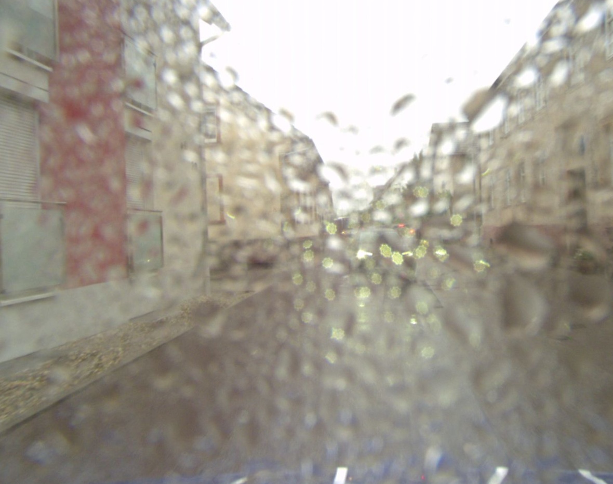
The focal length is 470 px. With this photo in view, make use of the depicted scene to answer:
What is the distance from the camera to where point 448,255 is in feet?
68.7

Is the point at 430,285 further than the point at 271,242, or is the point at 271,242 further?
the point at 271,242

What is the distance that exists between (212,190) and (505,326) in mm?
14792

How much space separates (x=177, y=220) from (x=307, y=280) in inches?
207

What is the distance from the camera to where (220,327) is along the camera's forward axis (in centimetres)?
796

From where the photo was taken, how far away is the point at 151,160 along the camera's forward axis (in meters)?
8.79

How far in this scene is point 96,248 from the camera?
7200mm

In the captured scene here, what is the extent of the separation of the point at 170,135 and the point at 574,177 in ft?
36.2

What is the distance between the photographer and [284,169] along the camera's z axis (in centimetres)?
1904

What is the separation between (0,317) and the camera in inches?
215

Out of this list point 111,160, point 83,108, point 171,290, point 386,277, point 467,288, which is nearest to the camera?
point 83,108

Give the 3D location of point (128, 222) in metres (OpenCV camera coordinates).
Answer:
(-2.95, -0.35, 8.18)

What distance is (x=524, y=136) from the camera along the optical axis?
16.7 meters

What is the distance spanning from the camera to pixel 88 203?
23.0 ft

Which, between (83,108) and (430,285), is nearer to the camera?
(83,108)

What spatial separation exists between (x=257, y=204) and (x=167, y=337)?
12.3 m

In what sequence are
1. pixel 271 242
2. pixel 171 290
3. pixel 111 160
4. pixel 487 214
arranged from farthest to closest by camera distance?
pixel 487 214 > pixel 271 242 > pixel 171 290 > pixel 111 160

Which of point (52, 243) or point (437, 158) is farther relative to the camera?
point (437, 158)

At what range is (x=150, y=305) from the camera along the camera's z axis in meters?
8.64

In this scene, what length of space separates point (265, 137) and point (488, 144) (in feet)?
36.2

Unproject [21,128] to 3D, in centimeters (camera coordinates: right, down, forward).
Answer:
(-347, -140, 609)

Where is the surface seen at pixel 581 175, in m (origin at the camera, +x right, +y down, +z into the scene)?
(8.03, -1.92, 13.11)

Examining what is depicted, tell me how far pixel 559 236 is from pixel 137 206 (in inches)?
453
